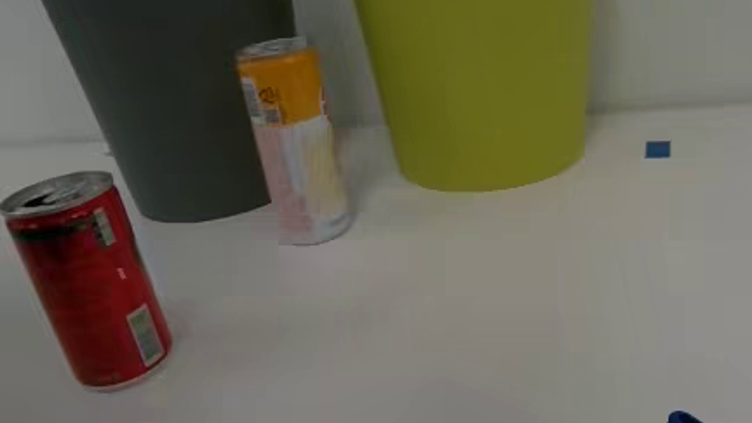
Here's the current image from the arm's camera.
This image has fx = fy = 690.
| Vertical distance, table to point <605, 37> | 6.8 centimetres |
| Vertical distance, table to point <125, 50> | 13.9 centimetres |
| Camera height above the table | 20.7 centimetres |
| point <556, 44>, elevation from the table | 9.9 centimetres |
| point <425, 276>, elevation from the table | 0.0 centimetres |
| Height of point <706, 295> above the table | 0.0 centimetres |
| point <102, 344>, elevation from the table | 3.2 centimetres |
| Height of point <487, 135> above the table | 4.4 centimetres |
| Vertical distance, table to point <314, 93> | 10.1 centimetres |
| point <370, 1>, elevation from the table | 14.3 centimetres |
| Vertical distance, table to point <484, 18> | 12.7 centimetres |
